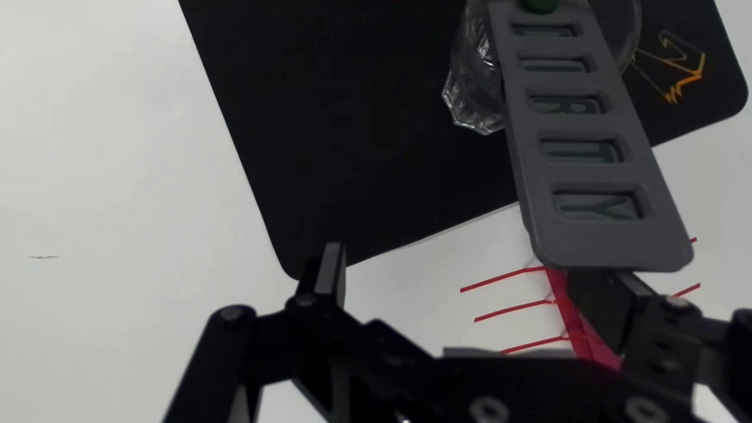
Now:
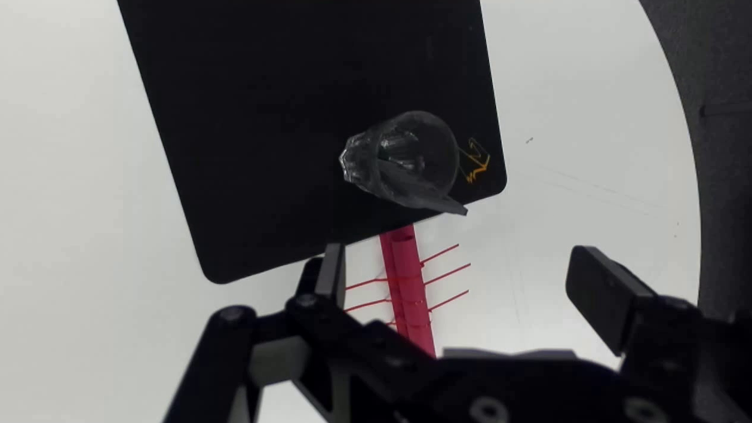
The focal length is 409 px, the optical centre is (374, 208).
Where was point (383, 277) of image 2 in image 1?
[537, 267]
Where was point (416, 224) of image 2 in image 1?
hidden
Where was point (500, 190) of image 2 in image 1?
[738, 108]
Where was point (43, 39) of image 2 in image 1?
[99, 18]
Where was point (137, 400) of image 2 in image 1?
out of view
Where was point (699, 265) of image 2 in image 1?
out of view
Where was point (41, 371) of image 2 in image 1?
[120, 386]
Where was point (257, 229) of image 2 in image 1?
[341, 205]
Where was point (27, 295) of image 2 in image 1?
[102, 297]
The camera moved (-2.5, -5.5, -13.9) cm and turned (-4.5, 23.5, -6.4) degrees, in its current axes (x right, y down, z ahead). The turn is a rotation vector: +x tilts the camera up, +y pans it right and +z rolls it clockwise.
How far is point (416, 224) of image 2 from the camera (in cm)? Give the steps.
In image 1: hidden, so can't triangulate
Depth ≈ 48.1 cm
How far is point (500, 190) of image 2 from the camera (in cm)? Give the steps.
In image 1: (738, 108)
Lens distortion: small
Corrected for the turn = (738, 108) rotated by (4.5, -23.5, 6.4) degrees = (520, 124)
Parallax in y = 124 - 190 = -66 px
Pixels from centre = 124 - 208 = -84 px
Depth = (focal length · move down - pixels from centre · move ahead) / parallax = (409 · (-5.5) - (-84) · (-13.9)) / (-66) = (-2249.5 - 1167.6) / (-66) = -3417.1 / (-66) = 51.8 cm
